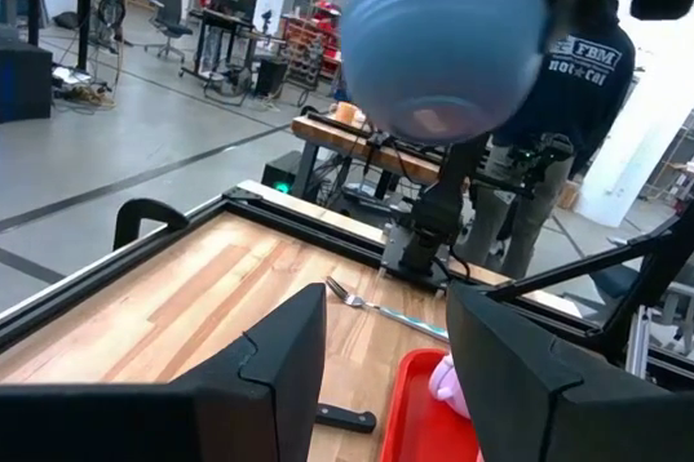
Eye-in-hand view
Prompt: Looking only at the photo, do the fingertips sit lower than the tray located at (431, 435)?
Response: No.

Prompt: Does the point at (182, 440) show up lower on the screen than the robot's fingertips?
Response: Yes.

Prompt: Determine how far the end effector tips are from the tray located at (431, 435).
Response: About 396 millimeters straight-line.

